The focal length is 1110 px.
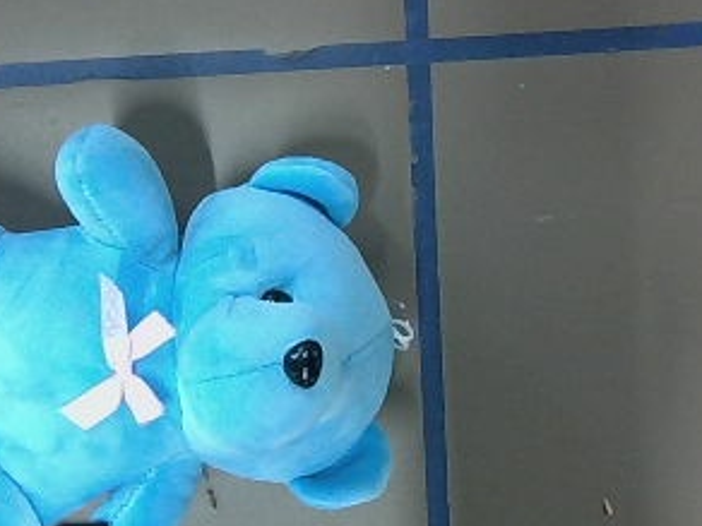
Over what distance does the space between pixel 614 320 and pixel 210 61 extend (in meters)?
0.203

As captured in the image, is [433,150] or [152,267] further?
[433,150]

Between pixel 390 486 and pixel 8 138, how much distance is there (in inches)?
8.68

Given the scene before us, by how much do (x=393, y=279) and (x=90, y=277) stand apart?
12.8 cm

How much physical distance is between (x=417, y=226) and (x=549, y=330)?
73mm

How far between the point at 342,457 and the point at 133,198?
0.426ft

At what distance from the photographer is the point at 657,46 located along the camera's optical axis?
461mm

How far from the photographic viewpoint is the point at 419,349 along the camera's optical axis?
478 millimetres

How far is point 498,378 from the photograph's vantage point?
18.88 inches

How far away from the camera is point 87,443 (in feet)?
1.366

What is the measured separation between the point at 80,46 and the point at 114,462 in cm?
17.1

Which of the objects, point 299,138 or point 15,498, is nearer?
point 15,498

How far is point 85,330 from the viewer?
414 mm

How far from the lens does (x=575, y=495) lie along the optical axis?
0.486 metres

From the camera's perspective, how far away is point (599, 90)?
0.464 m

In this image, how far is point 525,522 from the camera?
48.8 cm

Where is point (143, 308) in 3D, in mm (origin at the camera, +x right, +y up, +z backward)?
(-78, -17, -416)

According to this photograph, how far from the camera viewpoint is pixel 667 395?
48.1 cm

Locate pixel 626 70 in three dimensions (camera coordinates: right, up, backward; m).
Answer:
(0.115, 0.080, -0.463)

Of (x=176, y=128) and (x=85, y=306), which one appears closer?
(x=85, y=306)

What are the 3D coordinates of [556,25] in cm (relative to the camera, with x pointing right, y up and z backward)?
(8.5, 9.8, -46.0)
